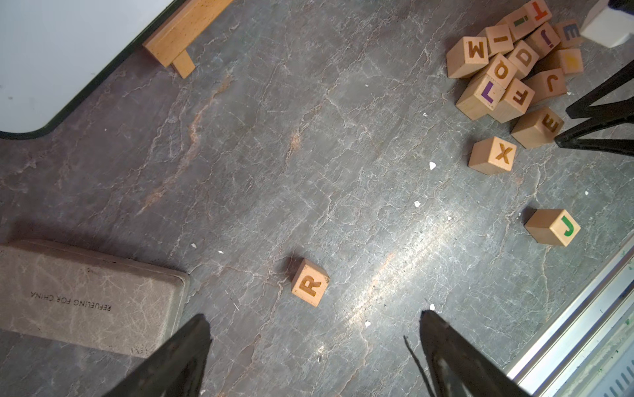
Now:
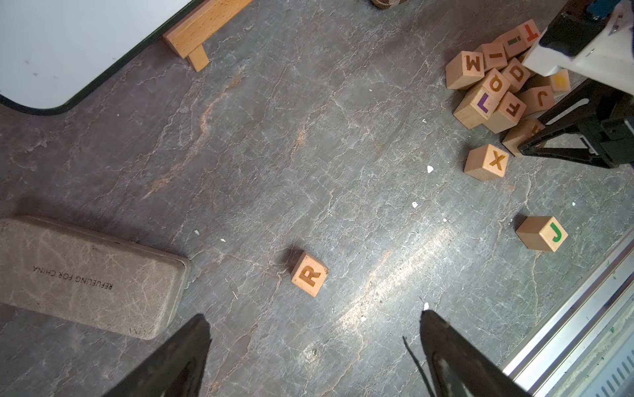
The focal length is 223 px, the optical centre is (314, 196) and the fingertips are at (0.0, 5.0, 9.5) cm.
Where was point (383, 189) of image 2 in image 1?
[383, 190]
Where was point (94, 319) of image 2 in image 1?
[95, 341]
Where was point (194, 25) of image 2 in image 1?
[174, 31]
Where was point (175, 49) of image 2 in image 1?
[156, 58]
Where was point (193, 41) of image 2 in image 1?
[175, 48]
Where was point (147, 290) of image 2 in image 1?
[146, 310]
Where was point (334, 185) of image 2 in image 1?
[332, 189]
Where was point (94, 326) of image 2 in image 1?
[96, 347]
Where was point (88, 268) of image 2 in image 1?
[86, 291]
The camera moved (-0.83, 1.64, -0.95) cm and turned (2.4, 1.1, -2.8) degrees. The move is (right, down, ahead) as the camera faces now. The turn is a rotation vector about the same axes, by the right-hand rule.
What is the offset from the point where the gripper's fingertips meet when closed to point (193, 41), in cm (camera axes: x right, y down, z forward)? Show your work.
In image 1: (175, 48)
Lens distortion: small, but non-square pixels can throw off triangulation
Estimated depth ≈ 21.6 cm
Right of the camera ≈ -11.7 cm
Down from the camera ≈ -14.2 cm
From the fingertips = (right, down, depth) − fingertips = (-11.7, -14.2, 21.6) − (0.0, 5.0, 9.5) = (-11.7, -19.2, 12.1) cm
Would the fingertips close on that exact spot? no
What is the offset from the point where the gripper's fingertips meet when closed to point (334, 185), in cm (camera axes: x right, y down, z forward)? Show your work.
In image 1: (332, 189)
Lens distortion: small
Corrected for the turn = (332, 189) rotated by (-2.4, -1.1, 2.8) degrees = (328, 199)
Disparity in y = 199 − 185 = 14 px
Pixels from centre = 199 − 196 = 3 px
Depth = (focal length × move down − pixels from centre × move ahead) ÷ disparity = (223 × 1.64 − 3 × (-0.95)) ÷ 14 = (365.72 − (-2.85)) ÷ 14 = 368.57 ÷ 14 = 26.3 cm
Right of the camera = (x − centre x) × depth ÷ focal length = (334 − 314) × 26.3 ÷ 223 = 2.4 cm
Down from the camera = (y − centre y) × depth ÷ focal length = (185 − 196) × 26.3 ÷ 223 = -1.3 cm
From the fingertips = (right, down, depth) − fingertips = (2.4, -1.3, 26.3) − (0.0, 5.0, 9.5) = (2.4, -6.3, 16.8) cm
Would the fingertips close on that exact spot? no
